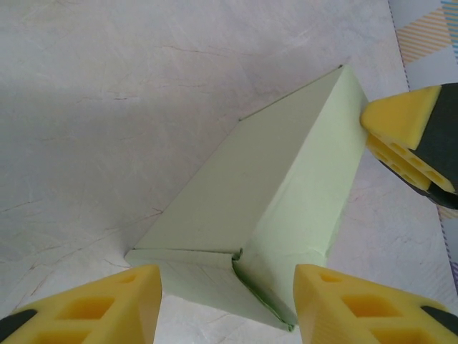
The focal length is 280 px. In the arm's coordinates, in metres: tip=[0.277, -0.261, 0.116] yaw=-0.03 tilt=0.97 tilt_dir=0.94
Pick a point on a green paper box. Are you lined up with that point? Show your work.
Green paper box: at (272, 201)
Where the gripper would land if it went straight down: (227, 279)
Gap right in the picture: about 0.017 m
Gap up in the picture: about 0.028 m
Picture right, in the arm's axes = (cos(yaw), sin(yaw)) = (cos(-0.03), sin(-0.03)) = (1.000, -0.030)
Picture up, in the arm's axes = (-sin(yaw), cos(yaw)) = (0.030, 1.000)
Move = gap right * picture right + gap up * picture up = 0.017 * (1.000, -0.030) + 0.028 * (0.030, 1.000) = (0.018, 0.027) m
New position = tip + move = (0.277, -0.261) + (0.018, 0.027) = (0.295, -0.234) m
Length of the move = sqrt(0.018^2 + 0.027^2) = 0.032 m
Lined up (within 0.02 m)? 0.032 >= 0.02, so no
